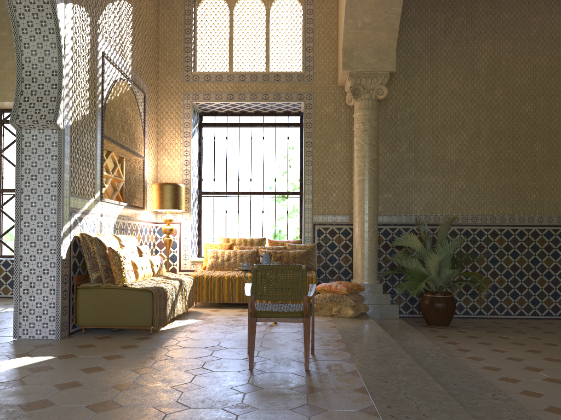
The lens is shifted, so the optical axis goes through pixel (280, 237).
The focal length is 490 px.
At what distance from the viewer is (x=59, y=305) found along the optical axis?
7103 millimetres

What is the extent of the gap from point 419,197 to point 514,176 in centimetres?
235

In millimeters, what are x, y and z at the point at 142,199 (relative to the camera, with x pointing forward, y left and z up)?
(11006, 3139, 857)

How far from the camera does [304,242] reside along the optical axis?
12.0 m

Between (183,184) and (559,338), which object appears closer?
(559,338)

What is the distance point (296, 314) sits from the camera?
5760 mm

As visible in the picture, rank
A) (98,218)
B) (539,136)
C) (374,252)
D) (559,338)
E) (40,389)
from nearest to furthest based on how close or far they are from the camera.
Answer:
(40,389) < (98,218) < (559,338) < (374,252) < (539,136)

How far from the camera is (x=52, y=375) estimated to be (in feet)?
17.1

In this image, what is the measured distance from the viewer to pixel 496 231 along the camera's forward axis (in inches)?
468

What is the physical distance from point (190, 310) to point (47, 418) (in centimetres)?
628

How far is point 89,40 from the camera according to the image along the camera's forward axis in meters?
8.13

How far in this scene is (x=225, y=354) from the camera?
6.28m

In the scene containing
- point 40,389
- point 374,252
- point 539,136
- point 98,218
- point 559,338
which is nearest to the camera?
point 40,389

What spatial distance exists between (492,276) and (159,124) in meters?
9.07

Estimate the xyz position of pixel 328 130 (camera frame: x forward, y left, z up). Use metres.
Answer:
(12.03, -1.19, 2.64)

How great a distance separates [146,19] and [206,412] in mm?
9873

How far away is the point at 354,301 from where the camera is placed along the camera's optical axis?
9.43 meters

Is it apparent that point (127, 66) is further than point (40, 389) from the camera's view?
Yes

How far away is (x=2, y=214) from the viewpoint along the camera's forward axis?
42.4 ft

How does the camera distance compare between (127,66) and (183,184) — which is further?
(183,184)

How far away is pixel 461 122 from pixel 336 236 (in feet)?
13.7

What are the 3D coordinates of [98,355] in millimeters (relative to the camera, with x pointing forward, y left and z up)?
(6191, 2318, -1511)

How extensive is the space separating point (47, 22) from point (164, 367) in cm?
523
